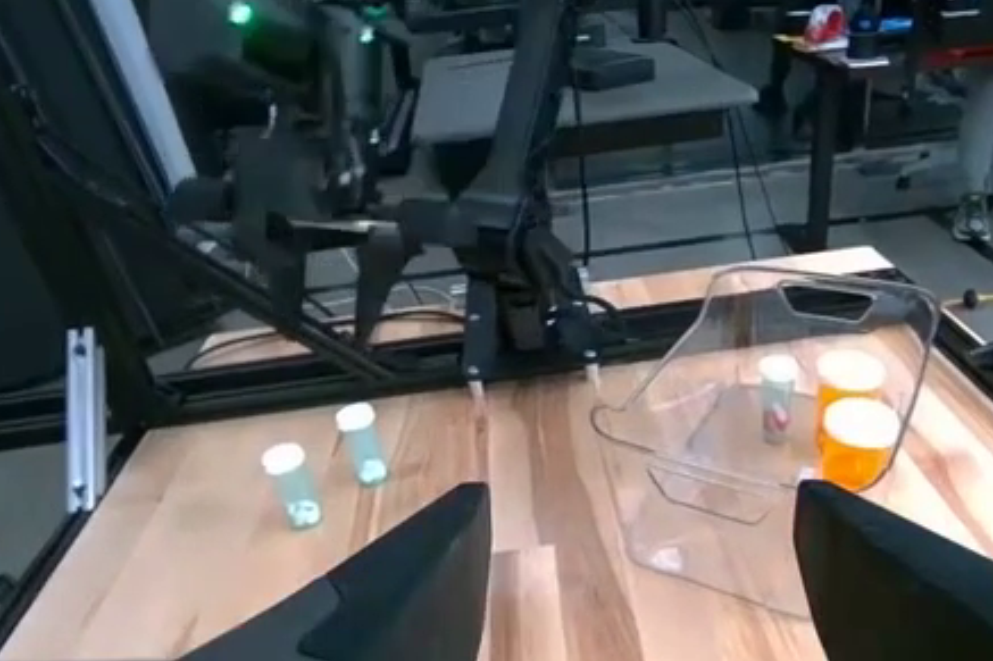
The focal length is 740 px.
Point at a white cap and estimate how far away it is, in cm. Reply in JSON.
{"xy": [864, 425], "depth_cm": 46.0}
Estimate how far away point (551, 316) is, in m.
0.680
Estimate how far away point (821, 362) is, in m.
0.531
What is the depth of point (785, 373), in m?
0.549
